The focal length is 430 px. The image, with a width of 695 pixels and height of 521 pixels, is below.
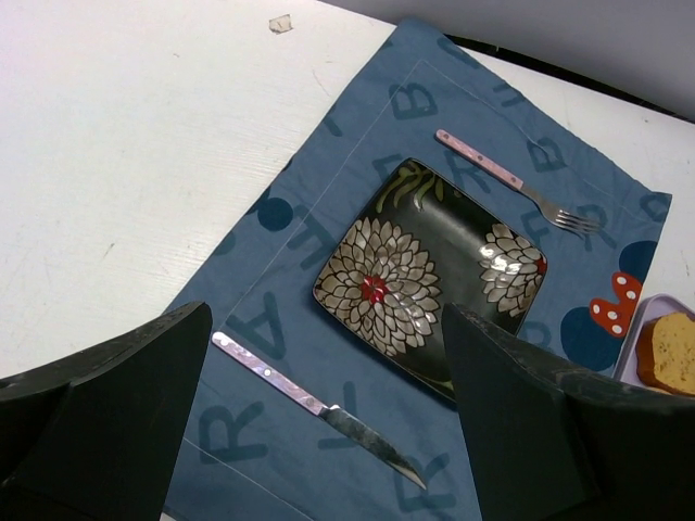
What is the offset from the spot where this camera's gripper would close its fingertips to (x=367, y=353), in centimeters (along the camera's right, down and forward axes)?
(3.2, 6.6, 25.0)

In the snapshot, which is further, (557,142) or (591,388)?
(557,142)

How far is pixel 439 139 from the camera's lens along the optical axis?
1.583ft

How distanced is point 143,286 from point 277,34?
31.4cm

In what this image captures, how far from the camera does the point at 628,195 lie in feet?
1.748

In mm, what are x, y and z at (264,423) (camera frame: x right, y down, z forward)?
(-64, 137, 365)

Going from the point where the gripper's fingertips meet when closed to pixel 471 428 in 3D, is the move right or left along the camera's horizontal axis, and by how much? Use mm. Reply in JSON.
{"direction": "right", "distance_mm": 43}

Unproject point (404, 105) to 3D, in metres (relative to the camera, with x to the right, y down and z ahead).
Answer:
(0.075, -0.182, 0.486)

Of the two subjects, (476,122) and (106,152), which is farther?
(476,122)

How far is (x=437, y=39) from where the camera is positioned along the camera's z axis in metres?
0.521

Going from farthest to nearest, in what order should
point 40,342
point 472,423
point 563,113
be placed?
point 563,113 → point 40,342 → point 472,423

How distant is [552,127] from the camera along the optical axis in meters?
0.532

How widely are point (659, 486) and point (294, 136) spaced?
1.426ft

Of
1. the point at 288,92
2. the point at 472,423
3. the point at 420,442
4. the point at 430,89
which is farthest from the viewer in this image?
the point at 430,89

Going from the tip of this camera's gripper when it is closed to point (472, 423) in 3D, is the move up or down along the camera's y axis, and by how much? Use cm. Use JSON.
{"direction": "down", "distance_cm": 2.7}

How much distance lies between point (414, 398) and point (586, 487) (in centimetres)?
34.9

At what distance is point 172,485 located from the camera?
33.8 cm

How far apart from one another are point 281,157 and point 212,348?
20.1cm

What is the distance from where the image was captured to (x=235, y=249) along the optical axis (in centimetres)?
39.8

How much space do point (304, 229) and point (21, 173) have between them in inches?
10.15

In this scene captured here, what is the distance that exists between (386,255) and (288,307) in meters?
0.109

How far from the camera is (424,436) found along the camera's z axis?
0.394 m

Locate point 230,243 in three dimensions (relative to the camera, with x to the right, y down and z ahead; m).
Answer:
(-0.101, -0.020, 0.398)

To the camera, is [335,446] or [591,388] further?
[335,446]

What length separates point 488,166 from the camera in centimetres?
48.6

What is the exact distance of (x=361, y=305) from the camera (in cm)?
40.3

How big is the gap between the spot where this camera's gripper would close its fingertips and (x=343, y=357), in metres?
0.255
